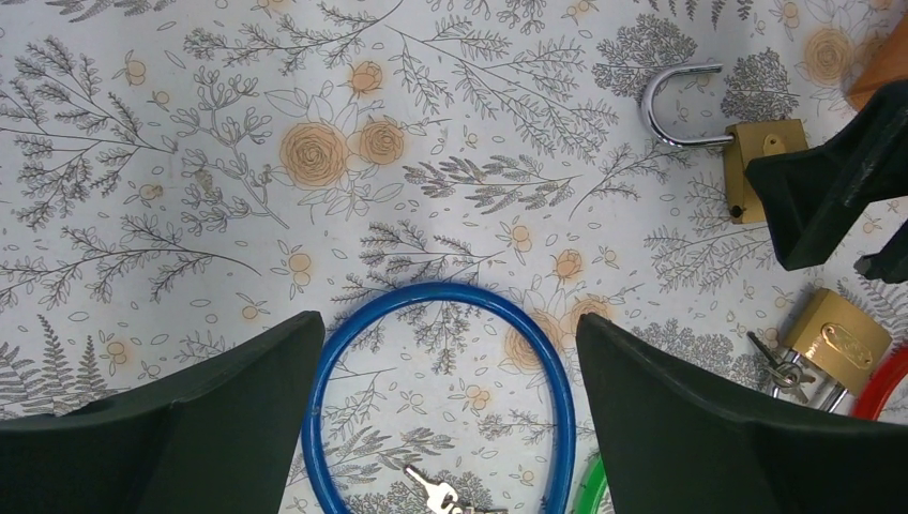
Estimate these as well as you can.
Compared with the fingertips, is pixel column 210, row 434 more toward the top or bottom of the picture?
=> Pixel column 210, row 434 is closer to the bottom edge than the fingertips.
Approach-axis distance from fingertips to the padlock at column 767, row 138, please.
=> The fingertips would draw level with the padlock at column 767, row 138 after a forward move of 17.5 cm.
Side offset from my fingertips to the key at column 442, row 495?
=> Taken left-right from the claw, the key at column 442, row 495 is located 0.7 cm left.
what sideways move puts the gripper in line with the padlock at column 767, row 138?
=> To line the gripper up with the padlock at column 767, row 138, it needs to move 20.8 cm right.
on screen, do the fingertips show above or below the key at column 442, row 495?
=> The fingertips appear above the key at column 442, row 495 in the photo.
